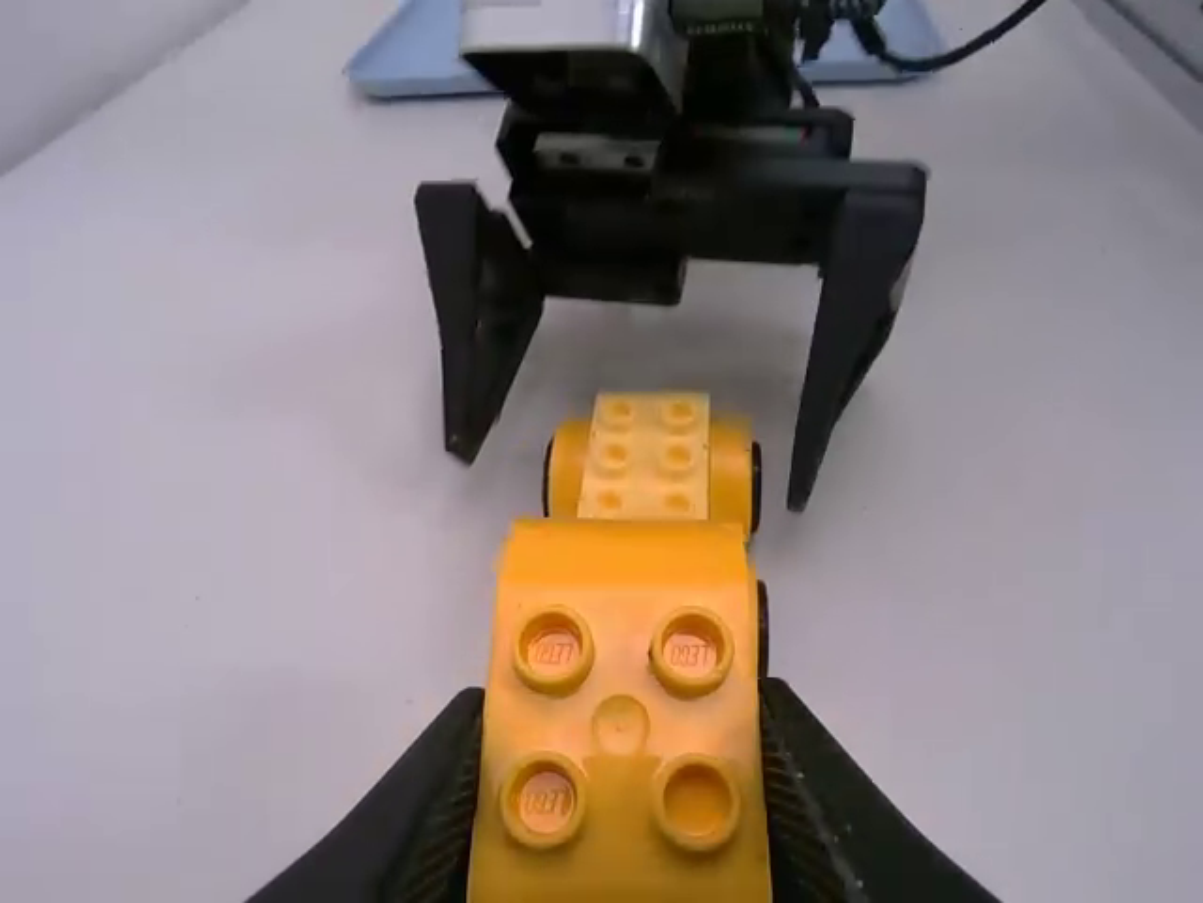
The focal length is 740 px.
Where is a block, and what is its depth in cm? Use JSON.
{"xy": [621, 753], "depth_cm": 8.3}
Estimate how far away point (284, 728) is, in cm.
18.7
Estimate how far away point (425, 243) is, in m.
0.21
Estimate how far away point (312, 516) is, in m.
0.24
